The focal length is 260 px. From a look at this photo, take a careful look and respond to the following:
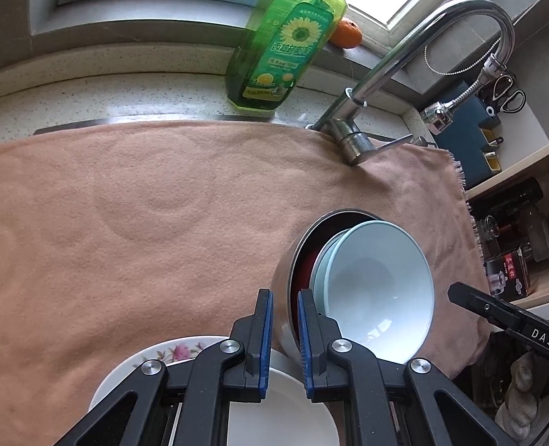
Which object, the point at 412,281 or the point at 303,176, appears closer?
the point at 412,281

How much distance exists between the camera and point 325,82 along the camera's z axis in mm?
421

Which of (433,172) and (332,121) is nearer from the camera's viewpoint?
(332,121)

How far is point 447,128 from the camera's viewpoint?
0.491 metres

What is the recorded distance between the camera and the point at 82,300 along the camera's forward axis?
151 mm

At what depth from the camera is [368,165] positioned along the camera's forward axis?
0.348 m

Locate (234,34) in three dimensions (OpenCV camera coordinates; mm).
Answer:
(-61, -274, 295)

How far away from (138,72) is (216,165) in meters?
0.218

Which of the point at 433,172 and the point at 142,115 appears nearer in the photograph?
the point at 142,115

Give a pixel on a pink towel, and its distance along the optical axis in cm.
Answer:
[123,212], 19.2 cm

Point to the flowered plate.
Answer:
(173, 354)

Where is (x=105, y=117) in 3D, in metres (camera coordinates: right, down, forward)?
(-0.210, -0.131, 0.247)

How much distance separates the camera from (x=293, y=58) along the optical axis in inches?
10.55

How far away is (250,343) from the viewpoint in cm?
8.0

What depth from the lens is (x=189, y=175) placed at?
0.759ft

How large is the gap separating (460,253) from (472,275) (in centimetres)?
6.6

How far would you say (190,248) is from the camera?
0.206 metres

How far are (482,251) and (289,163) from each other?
1.665 ft

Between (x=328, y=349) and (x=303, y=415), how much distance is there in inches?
5.23
